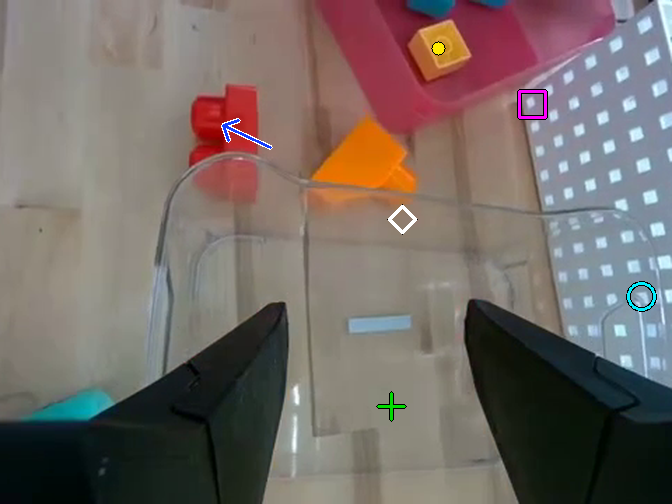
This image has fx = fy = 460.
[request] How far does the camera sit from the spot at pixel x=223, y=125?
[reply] Approximately 26.8cm.
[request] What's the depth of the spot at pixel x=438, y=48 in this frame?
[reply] It's 32.8cm away.
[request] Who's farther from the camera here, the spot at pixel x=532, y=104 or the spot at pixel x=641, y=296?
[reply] The spot at pixel x=532, y=104, it's more distant.
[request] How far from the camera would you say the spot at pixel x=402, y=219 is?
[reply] Its depth is about 32.4cm.
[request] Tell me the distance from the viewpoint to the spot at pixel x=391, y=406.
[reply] That's 29.9cm.
